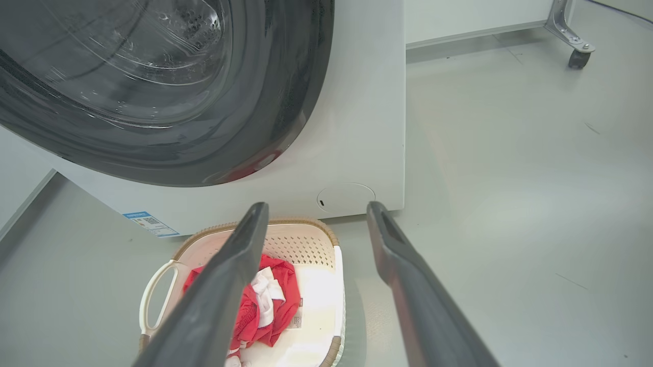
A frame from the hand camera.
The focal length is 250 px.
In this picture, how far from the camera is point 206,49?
11.5 inches
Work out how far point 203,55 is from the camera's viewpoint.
11.7 inches
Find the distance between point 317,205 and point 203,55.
11.7 inches
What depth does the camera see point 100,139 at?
14.0 inches
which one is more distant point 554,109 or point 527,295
Point 554,109
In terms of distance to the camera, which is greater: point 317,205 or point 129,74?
Point 317,205
